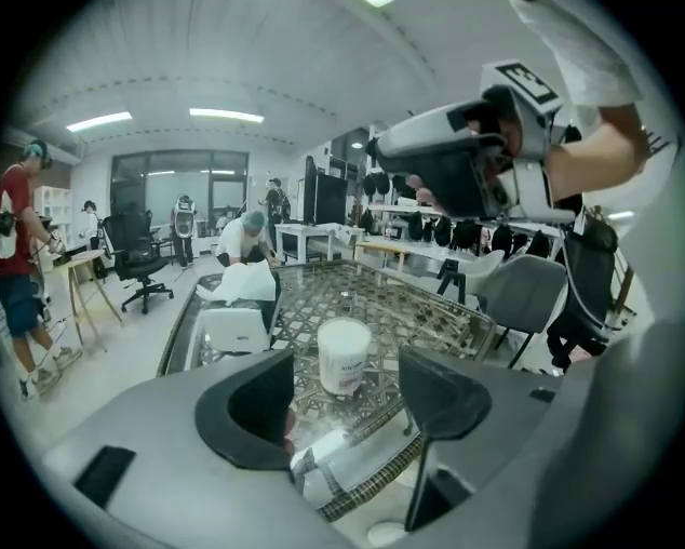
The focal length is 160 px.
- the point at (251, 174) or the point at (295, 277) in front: The point at (295, 277).
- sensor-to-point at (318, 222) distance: 1.50 m.
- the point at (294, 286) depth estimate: 0.49 m.
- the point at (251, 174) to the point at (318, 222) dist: 3.61 m.
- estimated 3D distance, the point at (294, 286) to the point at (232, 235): 1.23 m.
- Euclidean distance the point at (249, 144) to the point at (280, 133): 0.90 m.
